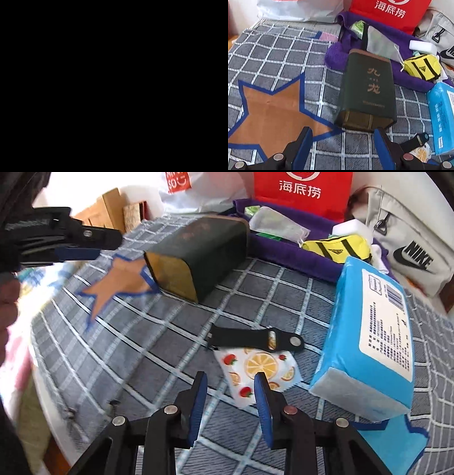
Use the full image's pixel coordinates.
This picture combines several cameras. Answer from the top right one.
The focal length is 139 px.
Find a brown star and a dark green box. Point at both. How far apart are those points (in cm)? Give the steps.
Brown star: at (273, 111), depth ≈ 19.6 cm
Dark green box: at (368, 94), depth ≈ 18.2 cm
Offset in the image plane ≈ 14.4 cm
Depth offset = 19.6 - 18.2 = 1.4 cm
Distance = sqrt(offset in the image plane^2 + depth offset^2) = sqrt(14.4^2 + 1.4^2) = 14.5 cm
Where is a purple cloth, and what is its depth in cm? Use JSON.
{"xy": [336, 55], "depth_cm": 25.3}
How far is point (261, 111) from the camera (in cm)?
19.0
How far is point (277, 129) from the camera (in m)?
0.185
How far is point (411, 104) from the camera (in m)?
0.275
